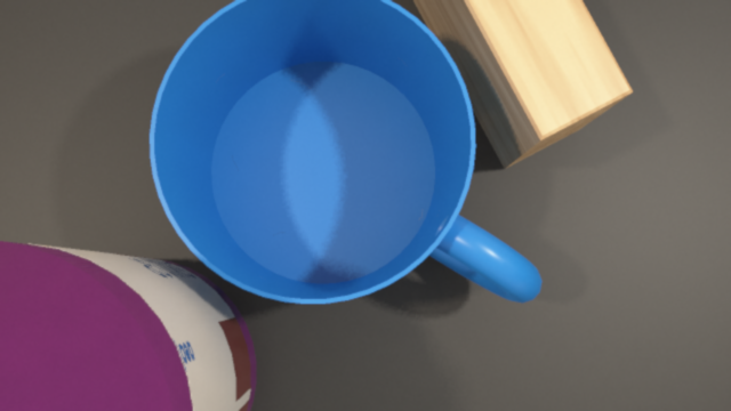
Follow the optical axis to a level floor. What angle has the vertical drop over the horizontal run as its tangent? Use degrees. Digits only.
85
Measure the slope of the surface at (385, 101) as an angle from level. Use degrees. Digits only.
0
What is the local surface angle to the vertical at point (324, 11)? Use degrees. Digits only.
3
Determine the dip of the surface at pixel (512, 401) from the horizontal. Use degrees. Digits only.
0
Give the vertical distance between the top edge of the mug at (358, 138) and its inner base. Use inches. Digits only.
2.4
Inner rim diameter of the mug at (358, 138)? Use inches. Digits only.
2.9
